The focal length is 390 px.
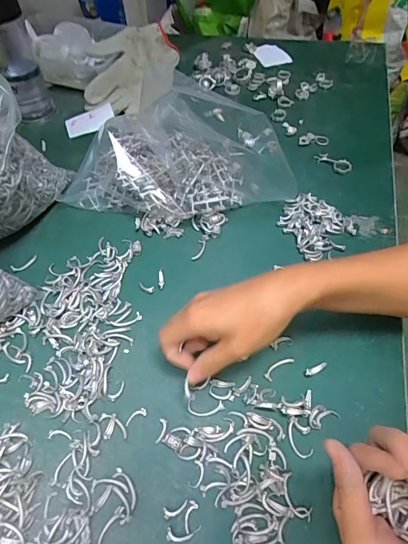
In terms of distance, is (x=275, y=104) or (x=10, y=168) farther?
(x=275, y=104)

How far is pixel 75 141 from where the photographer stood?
580 mm

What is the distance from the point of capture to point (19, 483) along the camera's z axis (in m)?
0.30

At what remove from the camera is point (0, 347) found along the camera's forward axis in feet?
1.23

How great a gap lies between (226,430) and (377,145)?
42.7cm

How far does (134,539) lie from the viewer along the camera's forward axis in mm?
280

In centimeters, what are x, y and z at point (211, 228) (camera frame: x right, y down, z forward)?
(0.9, -5.1, 45.2)

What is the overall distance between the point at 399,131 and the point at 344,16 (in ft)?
1.67

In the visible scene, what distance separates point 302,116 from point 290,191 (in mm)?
171

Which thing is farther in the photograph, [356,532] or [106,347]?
[106,347]

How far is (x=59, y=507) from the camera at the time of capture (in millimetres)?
292

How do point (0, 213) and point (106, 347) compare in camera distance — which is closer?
point (106, 347)

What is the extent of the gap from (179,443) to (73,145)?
1.486ft

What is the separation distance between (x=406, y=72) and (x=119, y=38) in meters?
1.38

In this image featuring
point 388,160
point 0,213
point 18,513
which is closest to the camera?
point 18,513

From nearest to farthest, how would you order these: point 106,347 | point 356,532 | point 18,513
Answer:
1. point 356,532
2. point 18,513
3. point 106,347

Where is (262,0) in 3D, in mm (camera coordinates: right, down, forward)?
(203, -945, 1356)

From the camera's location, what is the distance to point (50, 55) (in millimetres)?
676

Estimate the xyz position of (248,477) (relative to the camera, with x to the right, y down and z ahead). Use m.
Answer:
(0.034, 0.157, 0.297)

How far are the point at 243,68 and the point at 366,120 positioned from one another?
0.775ft

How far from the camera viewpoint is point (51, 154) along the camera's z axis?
0.57 meters

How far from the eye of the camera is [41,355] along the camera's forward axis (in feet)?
1.21

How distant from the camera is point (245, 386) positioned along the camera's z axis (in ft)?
1.12
